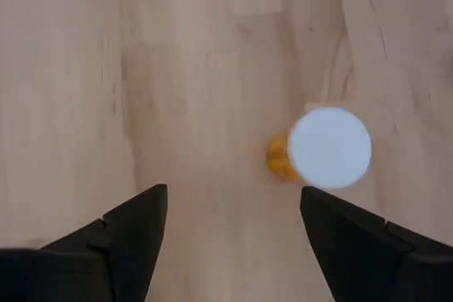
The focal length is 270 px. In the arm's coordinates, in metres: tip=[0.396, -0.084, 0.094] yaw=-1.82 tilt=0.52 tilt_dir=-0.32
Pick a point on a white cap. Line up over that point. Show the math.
White cap: pixel (330, 152)
Spot straight below the gripper: (223, 201)
Offset right in the image ≈ 0.055 m
Offset up in the image ≈ 0.026 m
Image right, in the arm's axes = (cos(yaw), sin(yaw)) = (cos(-1.82), sin(-1.82)) = (-0.247, -0.969)
Image up, in the arm's axes = (-sin(yaw), cos(yaw)) = (0.969, -0.247)
Move = offset right * image right + offset up * image up = 0.055 * (-0.247, -0.969) + 0.026 * (0.969, -0.247) = (0.012, -0.060) m
Goal = tip + move = (0.396, -0.084) + (0.012, -0.060) = (0.408, -0.144) m
Distance to move = sqrt(0.012^2 + (-0.060)^2) = 0.061 m
Lined up before the move (within 0.02 m)? 0.061 >= 0.02, so no
